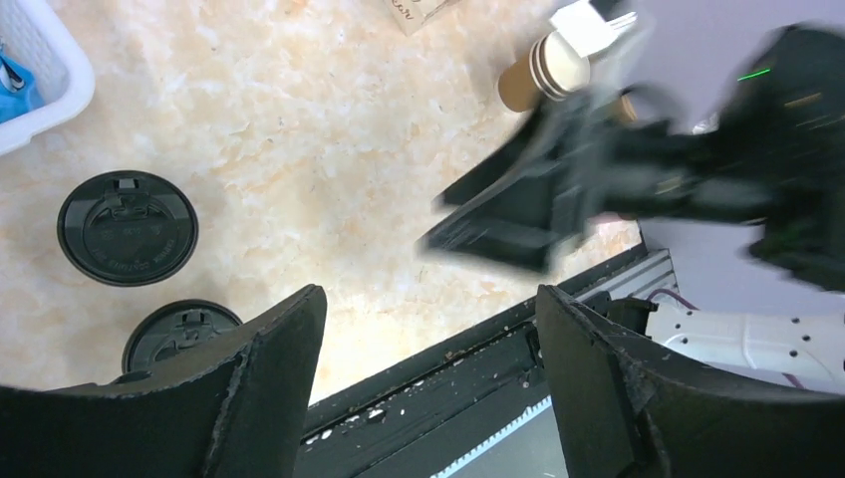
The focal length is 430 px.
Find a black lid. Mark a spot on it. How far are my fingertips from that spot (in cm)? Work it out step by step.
Where the fingertips would meet: at (429, 295), depth ≈ 14.9 cm
Black lid: at (128, 214), depth ≈ 31.8 cm
Ahead = object depth - fingertip depth = 31.8 - 14.9 = 16.9 cm
Right of the fingertips ≈ -22.5 cm
Down from the fingertips ≈ -3.8 cm
Total distance = √(ahead² + right² + down²) = √(16.9² + (-22.5)² + (-3.8)²) = 28.4 cm
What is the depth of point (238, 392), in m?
0.08
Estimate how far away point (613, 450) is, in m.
0.09
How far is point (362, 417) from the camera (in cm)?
49.8
